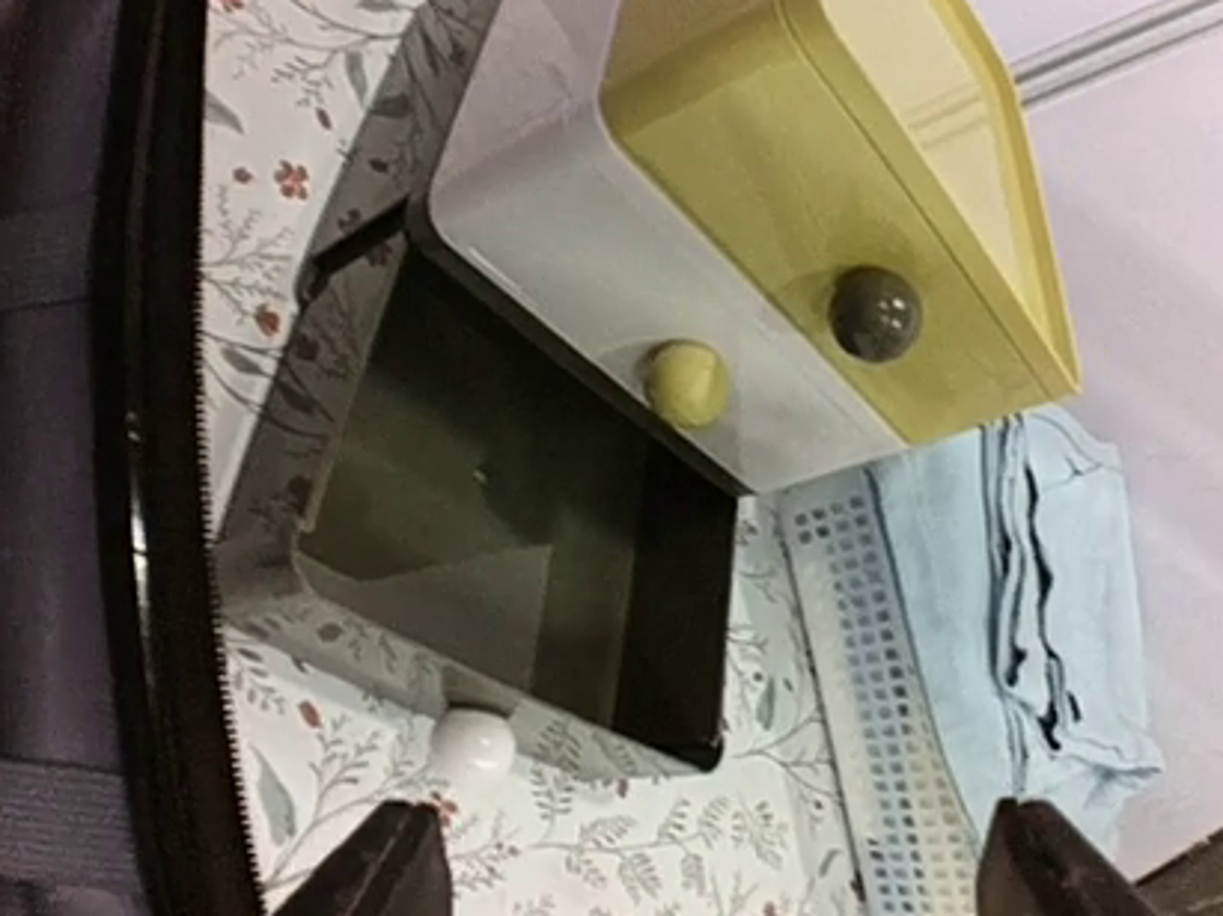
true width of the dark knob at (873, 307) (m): 0.027
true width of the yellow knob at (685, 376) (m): 0.026
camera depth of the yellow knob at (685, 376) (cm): 33.0
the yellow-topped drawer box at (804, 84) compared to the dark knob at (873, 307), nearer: yellow-topped drawer box
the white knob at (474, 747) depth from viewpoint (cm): 30.0
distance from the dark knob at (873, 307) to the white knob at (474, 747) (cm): 18.7
